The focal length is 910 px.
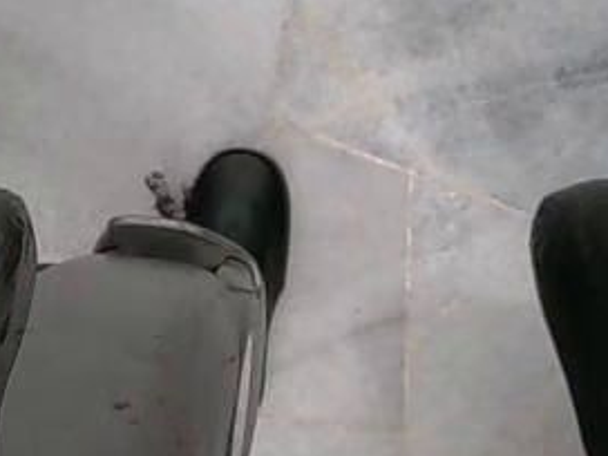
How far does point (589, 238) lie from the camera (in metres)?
0.090

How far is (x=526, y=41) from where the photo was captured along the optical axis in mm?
629

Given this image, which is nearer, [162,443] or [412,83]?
[162,443]

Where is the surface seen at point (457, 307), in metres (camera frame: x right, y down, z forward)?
(0.102, 0.054, 0.634)

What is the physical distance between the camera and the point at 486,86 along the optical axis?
0.628 metres

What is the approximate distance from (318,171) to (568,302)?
0.532 meters

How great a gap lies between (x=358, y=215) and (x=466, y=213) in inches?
2.83

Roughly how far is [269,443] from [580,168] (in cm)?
28.1

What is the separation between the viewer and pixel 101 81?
2.004ft

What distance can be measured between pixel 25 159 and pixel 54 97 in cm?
4.8

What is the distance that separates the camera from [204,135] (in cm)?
61.6

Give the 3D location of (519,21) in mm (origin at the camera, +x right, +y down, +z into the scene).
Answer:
(142, -138, 628)

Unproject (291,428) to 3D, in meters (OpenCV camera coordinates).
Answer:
(-0.009, 0.139, 0.634)

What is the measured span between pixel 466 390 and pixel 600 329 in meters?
0.569

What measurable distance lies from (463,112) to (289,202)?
13.1 centimetres

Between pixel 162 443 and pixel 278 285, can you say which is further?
pixel 278 285

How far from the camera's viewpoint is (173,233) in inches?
10.93

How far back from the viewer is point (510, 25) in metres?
0.628

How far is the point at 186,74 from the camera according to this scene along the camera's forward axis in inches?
24.16

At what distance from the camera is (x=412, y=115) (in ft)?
2.050
